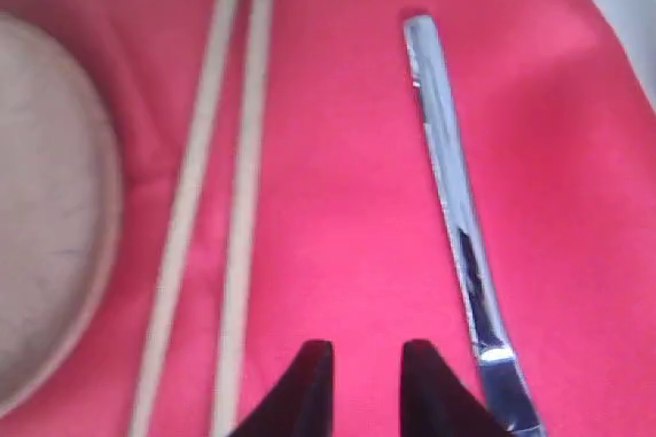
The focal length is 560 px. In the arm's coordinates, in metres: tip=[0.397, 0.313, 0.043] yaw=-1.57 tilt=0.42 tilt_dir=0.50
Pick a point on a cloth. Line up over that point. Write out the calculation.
Cloth: pixel (612, 263)
Spot straight below the gripper: (403, 335)
Gap right in the image: about 0.060 m
Gap up in the image: about 0.024 m
Image right, in the arm's axes = (cos(yaw), sin(yaw)) = (cos(-1.57), sin(-1.57)) = (0.001, -1.000)
Image up, in the arm's axes = (-sin(yaw), cos(yaw)) = (1.000, 0.001)
Move = gap right * image right + gap up * image up = 0.060 * (0.001, -1.000) + 0.024 * (1.000, 0.001) = (0.024, -0.060) m
Target = tip + move = (0.397, 0.313) + (0.024, -0.060) = (0.421, 0.253) m
Distance to move = sqrt(0.024^2 + (-0.060)^2) = 0.065 m
Lined up before moving (within 0.02 m)? 0.065 >= 0.02, so no
